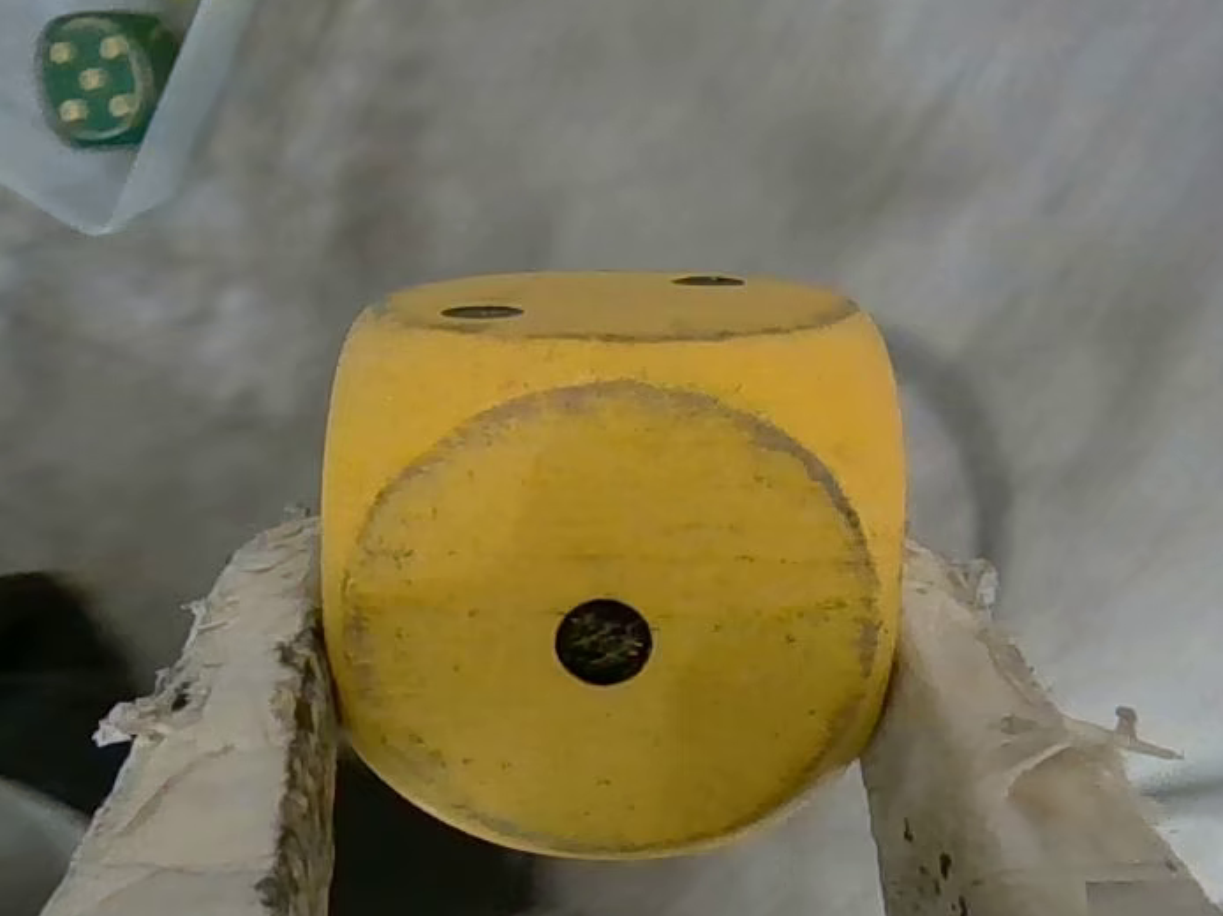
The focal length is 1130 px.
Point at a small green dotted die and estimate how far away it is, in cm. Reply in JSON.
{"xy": [106, 50], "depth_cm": 46.1}
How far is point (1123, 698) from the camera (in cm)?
56.0
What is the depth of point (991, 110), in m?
0.478
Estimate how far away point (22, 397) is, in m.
0.575
